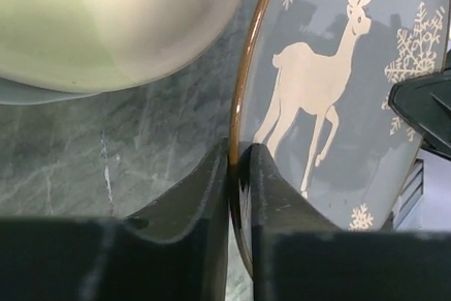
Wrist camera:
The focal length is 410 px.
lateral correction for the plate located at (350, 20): right
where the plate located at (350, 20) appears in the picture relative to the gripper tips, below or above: above
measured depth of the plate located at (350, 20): 8in
